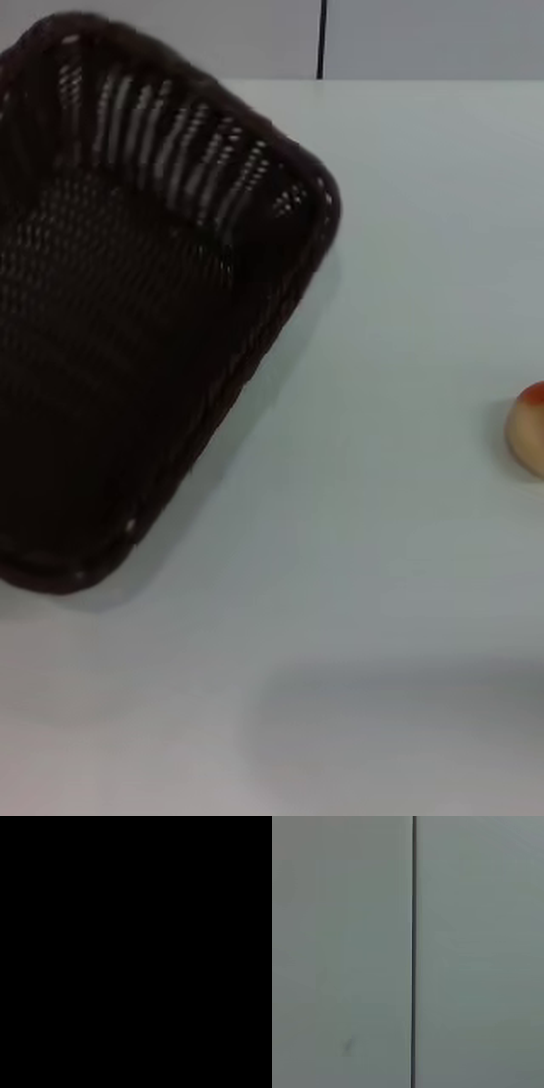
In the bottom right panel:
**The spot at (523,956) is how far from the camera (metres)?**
0.633 m.

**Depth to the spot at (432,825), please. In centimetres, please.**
66.0 cm or so.

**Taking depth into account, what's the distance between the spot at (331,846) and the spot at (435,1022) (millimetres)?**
The distance is about 180 mm.

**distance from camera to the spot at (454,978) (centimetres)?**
59.5 cm, roughly.

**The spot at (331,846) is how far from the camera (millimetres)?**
Roughly 608 mm.

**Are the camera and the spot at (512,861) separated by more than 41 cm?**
Yep.

